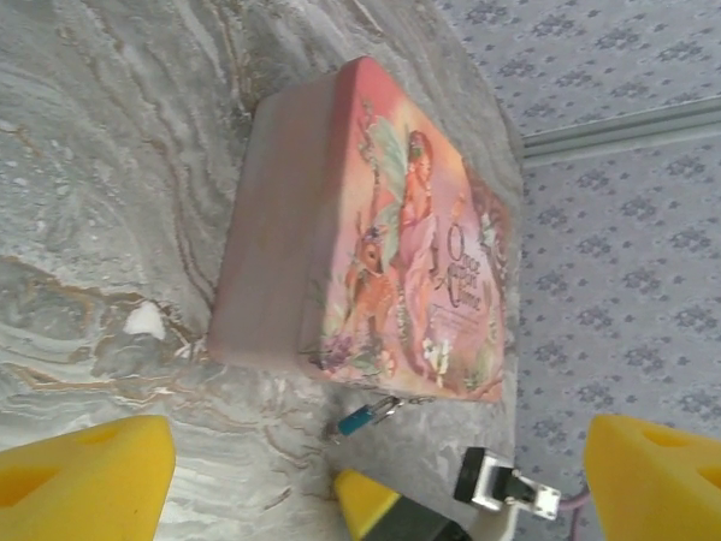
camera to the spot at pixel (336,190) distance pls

0.237 m

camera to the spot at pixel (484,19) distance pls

0.584 m

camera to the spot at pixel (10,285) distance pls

0.193 m

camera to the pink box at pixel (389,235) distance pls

0.267 m

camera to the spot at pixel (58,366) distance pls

0.206 m

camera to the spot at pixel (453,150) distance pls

0.345 m

